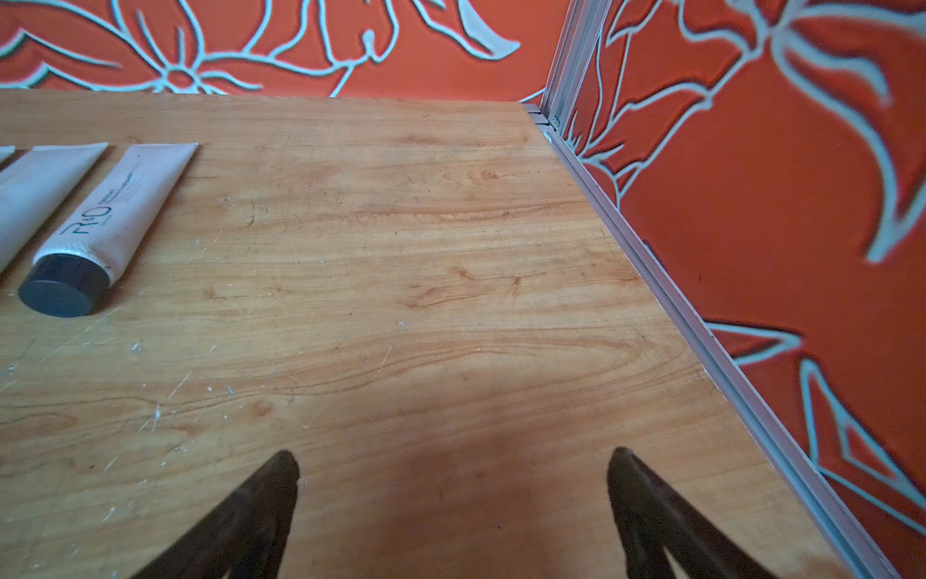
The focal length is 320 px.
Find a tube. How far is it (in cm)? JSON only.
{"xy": [82, 260], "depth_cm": 18.0}
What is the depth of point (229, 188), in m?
0.263
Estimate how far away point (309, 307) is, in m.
0.203
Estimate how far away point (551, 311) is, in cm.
22.5
